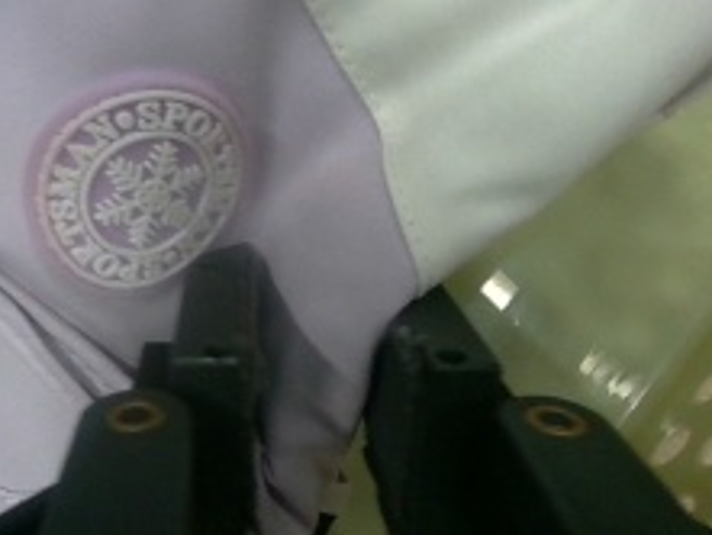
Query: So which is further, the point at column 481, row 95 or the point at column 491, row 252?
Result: The point at column 491, row 252
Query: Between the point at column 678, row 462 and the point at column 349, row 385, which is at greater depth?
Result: The point at column 678, row 462
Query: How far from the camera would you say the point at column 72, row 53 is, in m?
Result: 0.074 m
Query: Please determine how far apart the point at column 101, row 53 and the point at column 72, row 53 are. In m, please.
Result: 0.003 m
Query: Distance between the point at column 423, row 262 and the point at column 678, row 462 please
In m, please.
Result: 0.076 m
